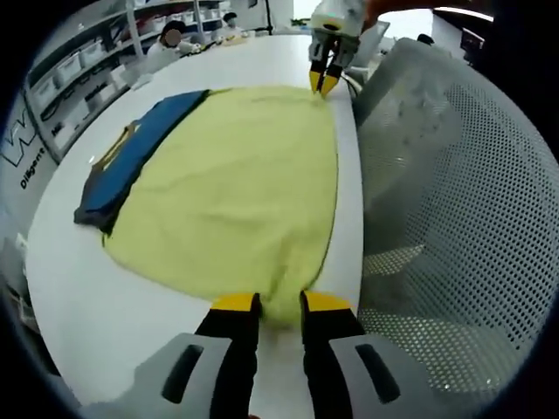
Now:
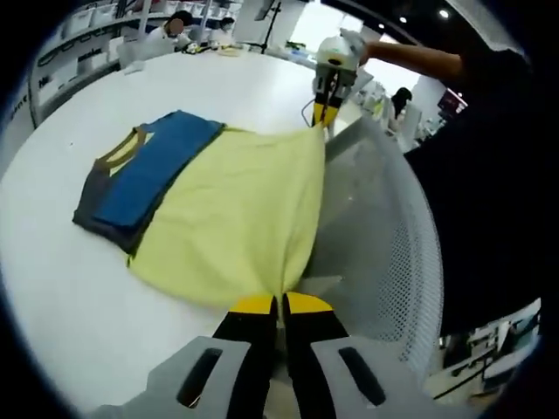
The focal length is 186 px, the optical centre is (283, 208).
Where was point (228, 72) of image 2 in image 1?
[239, 55]
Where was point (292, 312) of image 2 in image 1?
on the gripper
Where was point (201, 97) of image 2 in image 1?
[213, 79]
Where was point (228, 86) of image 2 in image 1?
[241, 64]
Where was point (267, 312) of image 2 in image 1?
on the gripper
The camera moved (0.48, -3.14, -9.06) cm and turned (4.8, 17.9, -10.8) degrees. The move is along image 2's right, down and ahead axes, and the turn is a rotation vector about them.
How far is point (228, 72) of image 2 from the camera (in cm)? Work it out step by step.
In image 1: (239, 55)
Lens distortion: too large to triangulate
Depth by eye ~ 68.4 cm
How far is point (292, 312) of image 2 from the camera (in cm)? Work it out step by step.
In image 1: it moves with the camera, so can't triangulate
Depth by eye ~ 8.4 cm
